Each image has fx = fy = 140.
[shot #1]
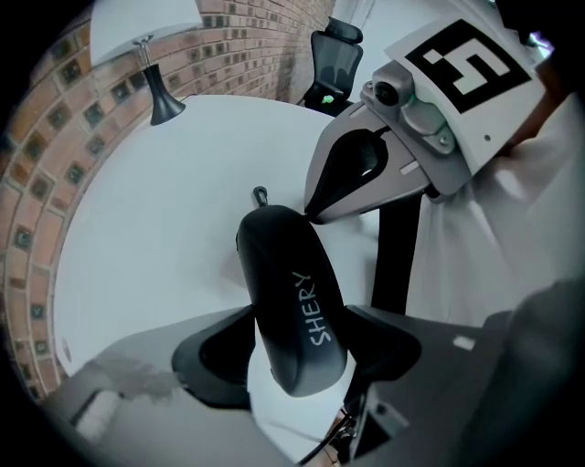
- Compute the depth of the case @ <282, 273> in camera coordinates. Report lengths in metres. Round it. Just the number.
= 0.10
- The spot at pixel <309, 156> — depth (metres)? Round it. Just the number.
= 0.20
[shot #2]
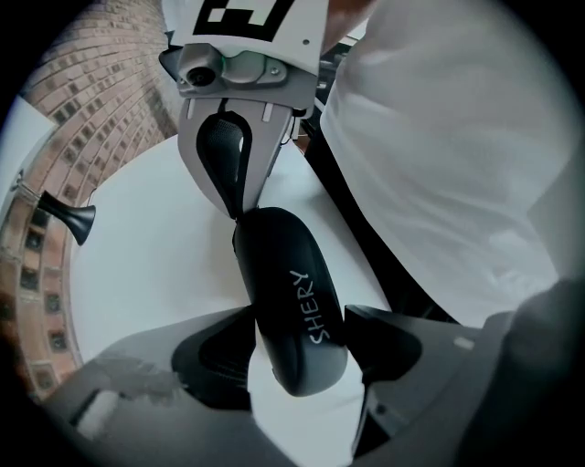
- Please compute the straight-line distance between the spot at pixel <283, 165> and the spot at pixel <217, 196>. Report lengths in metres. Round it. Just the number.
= 0.13
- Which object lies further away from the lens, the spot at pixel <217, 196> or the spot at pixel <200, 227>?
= spot at pixel <200, 227>
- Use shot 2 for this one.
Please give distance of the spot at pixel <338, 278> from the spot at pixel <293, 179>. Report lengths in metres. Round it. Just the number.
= 0.14
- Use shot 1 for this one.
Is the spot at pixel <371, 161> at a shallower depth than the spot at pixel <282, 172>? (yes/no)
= Yes
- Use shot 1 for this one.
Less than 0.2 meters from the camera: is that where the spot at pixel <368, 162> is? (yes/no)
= Yes
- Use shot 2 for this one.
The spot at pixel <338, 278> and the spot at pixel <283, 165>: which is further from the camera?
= spot at pixel <283, 165>
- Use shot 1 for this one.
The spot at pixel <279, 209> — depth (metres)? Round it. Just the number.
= 0.12
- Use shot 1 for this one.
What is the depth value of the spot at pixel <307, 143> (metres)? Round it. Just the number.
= 0.21
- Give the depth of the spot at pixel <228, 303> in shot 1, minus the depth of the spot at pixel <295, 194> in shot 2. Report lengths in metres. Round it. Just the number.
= -0.06
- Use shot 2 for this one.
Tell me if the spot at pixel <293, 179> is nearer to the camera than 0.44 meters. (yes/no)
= Yes
